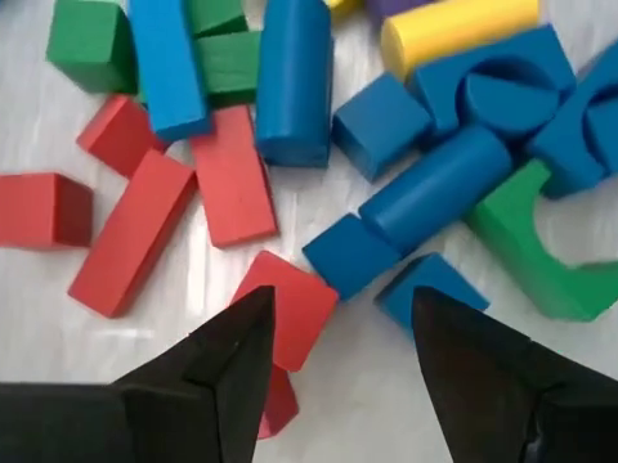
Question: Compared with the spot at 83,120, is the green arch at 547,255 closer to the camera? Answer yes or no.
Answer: Yes

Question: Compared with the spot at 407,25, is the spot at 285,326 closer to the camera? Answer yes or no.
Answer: Yes

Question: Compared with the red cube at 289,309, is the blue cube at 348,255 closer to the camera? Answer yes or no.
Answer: No

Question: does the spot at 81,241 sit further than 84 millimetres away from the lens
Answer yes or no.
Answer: Yes

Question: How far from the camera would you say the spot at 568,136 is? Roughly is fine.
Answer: Approx. 169 millimetres

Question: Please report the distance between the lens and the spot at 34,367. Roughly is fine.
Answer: Approx. 190 millimetres

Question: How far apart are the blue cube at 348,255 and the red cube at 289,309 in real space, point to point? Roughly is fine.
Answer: Approx. 44 millimetres

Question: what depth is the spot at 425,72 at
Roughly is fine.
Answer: Approx. 174 millimetres

